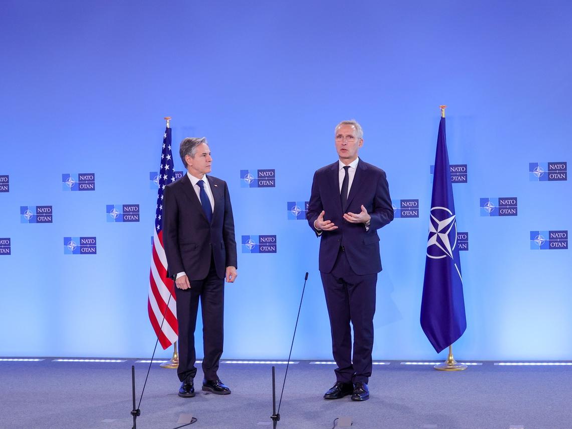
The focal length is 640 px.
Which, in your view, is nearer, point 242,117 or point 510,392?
point 510,392

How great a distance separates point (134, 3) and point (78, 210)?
6.17ft

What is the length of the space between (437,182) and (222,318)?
192 cm

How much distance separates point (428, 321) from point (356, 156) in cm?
155

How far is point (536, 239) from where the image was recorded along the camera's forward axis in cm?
506

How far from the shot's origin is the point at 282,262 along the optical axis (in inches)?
213

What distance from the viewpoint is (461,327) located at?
487 centimetres

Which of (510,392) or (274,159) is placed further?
(274,159)

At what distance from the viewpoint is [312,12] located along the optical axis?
17.7 feet

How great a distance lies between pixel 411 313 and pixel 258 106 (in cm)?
214

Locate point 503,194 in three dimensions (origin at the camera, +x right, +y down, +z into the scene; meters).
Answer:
(1.73, -0.16, 5.08)

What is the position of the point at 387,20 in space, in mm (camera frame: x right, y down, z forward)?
(833, -1593, 5264)

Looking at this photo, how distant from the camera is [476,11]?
514cm

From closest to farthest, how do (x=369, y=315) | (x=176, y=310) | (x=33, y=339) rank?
(x=369, y=315) → (x=176, y=310) → (x=33, y=339)

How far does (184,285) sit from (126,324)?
1688 millimetres

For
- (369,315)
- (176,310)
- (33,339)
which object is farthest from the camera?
(33,339)

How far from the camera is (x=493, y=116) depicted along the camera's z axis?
510cm

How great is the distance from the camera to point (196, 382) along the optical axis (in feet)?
15.4

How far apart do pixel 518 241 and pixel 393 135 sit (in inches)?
51.4

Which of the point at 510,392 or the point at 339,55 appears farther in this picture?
the point at 339,55

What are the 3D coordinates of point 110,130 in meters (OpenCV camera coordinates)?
(-1.54, -0.74, 5.69)

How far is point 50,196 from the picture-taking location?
18.8ft

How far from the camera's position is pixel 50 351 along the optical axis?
5.76m
